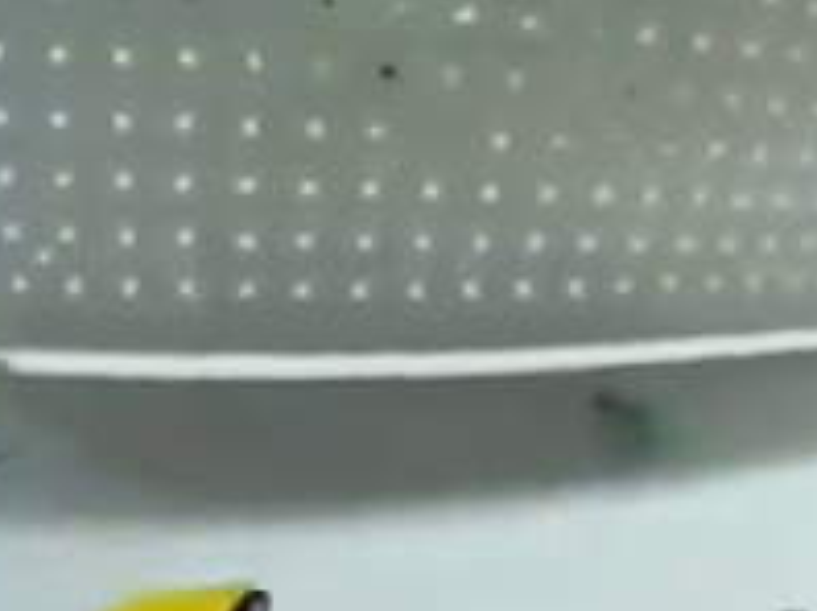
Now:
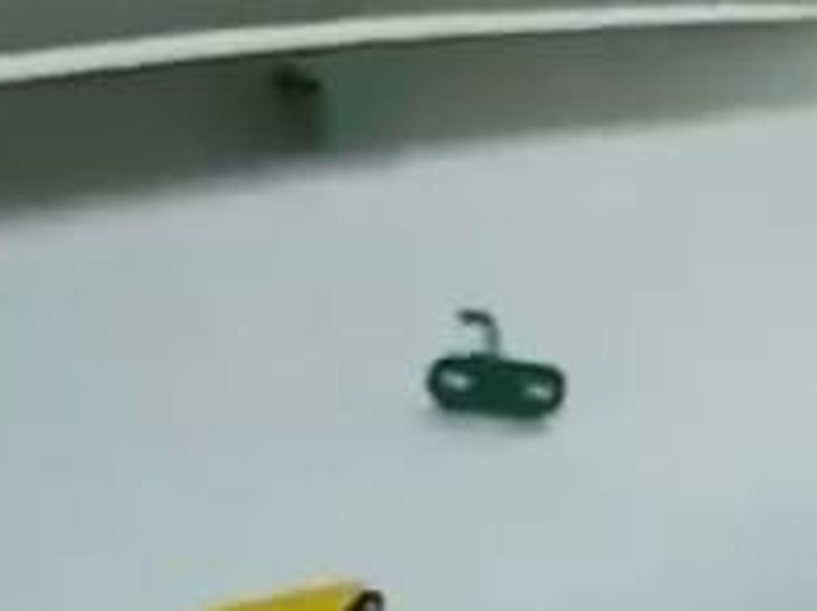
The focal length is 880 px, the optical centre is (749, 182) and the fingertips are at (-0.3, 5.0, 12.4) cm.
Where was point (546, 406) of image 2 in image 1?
out of view
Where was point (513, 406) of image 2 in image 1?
out of view
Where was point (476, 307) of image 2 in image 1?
[796, 609]
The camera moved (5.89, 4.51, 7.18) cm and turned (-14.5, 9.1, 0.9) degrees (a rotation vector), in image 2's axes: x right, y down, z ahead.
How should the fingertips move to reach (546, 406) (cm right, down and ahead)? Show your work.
In image 1: out of view, so can't triangulate
Depth by eye ≈ 26.8 cm
Right of the camera ≈ -6.4 cm
Down from the camera ≈ 7.1 cm
Offset = (right, down, depth) - fingertips = (-6.4, 7.1, 26.8) - (-0.3, 5.0, 12.4) = (-6.1, 2.1, 14.4) cm
Between the fingers? no
